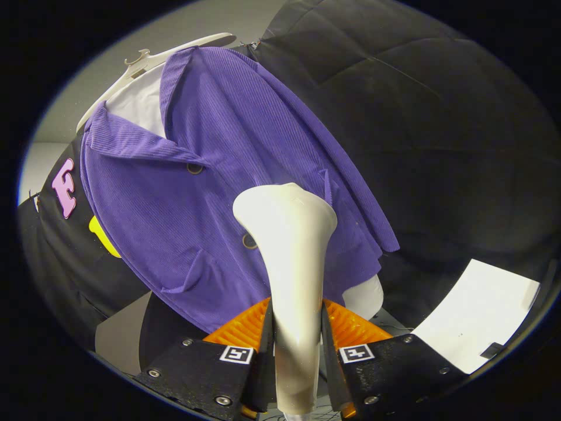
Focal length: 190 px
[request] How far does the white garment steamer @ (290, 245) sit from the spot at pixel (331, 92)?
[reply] 80.5 cm.
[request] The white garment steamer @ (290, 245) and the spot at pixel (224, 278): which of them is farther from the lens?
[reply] The spot at pixel (224, 278).
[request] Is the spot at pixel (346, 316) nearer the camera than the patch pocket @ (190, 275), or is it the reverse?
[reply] The spot at pixel (346, 316).
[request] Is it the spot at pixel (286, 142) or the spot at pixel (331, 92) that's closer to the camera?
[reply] The spot at pixel (286, 142).
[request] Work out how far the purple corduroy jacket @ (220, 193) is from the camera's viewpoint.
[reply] 20.8 cm.
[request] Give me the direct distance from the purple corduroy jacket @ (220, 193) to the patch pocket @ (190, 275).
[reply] 13.3 cm.
